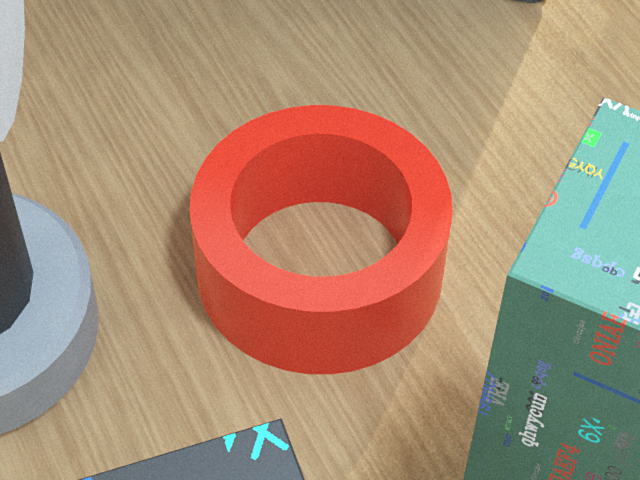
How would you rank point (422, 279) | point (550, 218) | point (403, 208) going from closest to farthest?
point (550, 218)
point (422, 279)
point (403, 208)

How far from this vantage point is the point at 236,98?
65.9cm

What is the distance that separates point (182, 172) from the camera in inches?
24.81

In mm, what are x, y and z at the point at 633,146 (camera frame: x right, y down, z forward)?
(85, -25, 365)

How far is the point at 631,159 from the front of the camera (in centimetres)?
36.2

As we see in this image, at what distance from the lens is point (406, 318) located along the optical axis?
1.819 ft

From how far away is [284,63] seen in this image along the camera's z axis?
0.673 meters

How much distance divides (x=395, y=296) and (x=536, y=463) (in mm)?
144

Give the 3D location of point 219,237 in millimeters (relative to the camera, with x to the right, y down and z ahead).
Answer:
(-41, -1, 548)

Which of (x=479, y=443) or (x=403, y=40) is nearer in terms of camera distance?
(x=479, y=443)

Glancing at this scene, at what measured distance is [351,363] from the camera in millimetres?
561

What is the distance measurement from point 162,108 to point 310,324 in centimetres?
17.1

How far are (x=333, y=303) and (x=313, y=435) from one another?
59 mm

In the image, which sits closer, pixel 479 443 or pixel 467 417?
pixel 479 443

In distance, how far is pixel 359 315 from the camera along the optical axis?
53.3cm

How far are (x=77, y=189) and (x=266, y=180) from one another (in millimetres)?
94

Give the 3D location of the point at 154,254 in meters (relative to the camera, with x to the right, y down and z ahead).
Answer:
(-0.074, 0.007, 0.601)

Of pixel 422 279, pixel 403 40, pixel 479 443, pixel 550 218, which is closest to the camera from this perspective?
pixel 550 218

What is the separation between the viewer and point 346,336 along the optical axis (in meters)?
0.543

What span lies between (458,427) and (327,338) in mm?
66

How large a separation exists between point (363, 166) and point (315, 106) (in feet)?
0.111

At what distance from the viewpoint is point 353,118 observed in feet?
1.927
